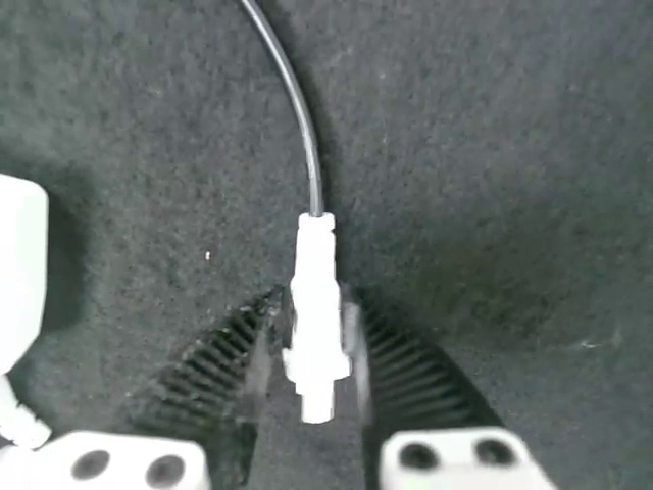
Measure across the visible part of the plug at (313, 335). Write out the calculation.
Actual size ≈ 5.4 cm
Opposite edges: (300, 217), (323, 422)
Size in the image = √((323 − 300)² + (422 − 217)²) = 206 px
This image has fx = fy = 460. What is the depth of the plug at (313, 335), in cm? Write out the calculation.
Depth = focal length × actual size / size in the image = 460 × 5.4 / 206 = 12.1 cm
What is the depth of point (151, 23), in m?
0.098
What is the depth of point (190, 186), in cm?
11.2
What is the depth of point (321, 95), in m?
0.102
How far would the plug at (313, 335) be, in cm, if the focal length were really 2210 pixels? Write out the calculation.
Depth = focal length × actual size / size in the image = 2210 × 5.4 / 206 = 57.9 cm
